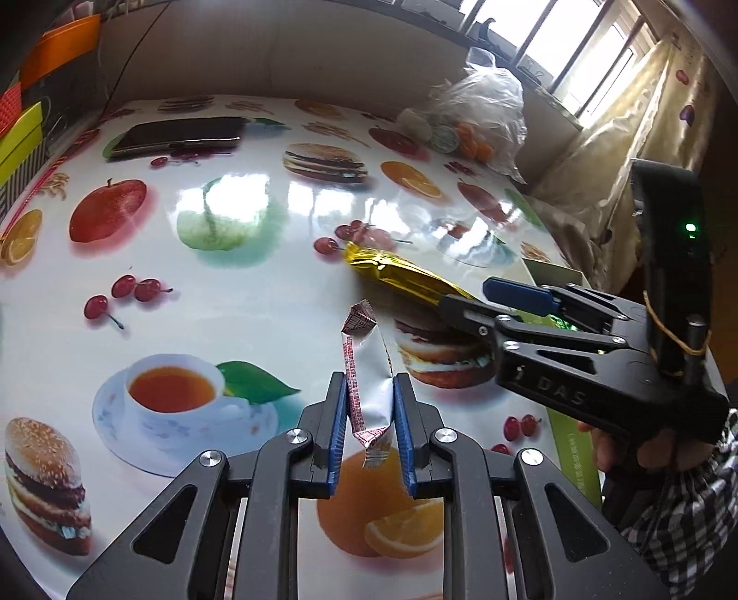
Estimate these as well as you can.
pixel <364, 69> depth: 14 in.
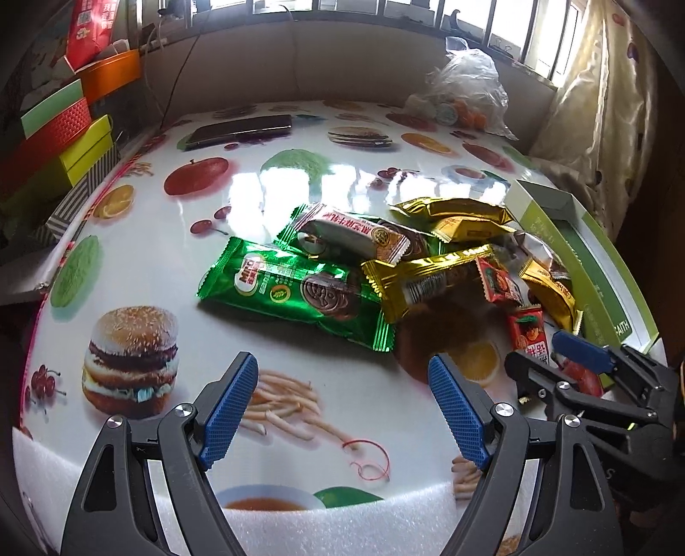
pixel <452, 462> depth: 4 in.
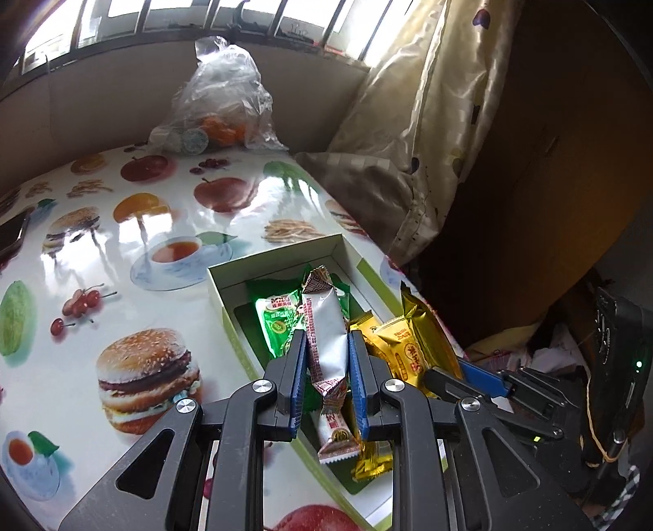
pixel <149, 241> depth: 9 in.
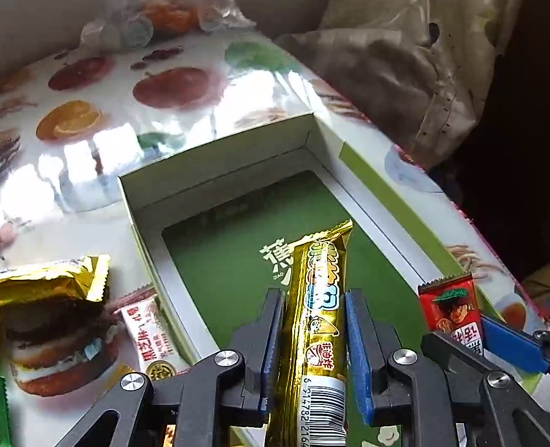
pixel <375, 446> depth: 5 in.
